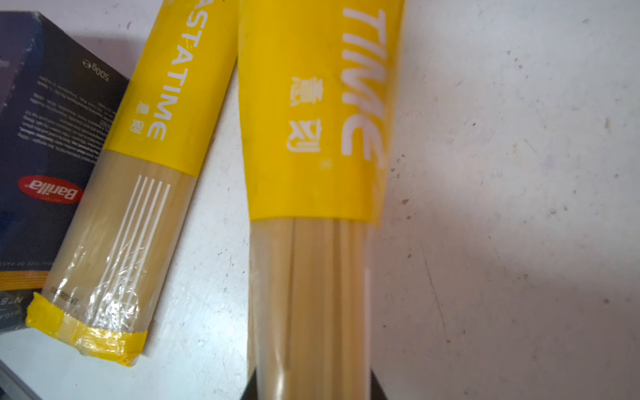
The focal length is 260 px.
camera-to-point (x=506, y=296) distance ... 14.4 centimetres.
viewer distance to point (x=220, y=63) ... 19.3 centimetres.
point (x=159, y=314) to point (x=506, y=296) dist ... 21.6 centimetres.
point (x=571, y=75) depth from viewpoint ... 16.1 centimetres.
point (x=192, y=283) range from camera ... 17.8 centimetres.
camera-to-point (x=212, y=227) distance ... 18.4 centimetres.
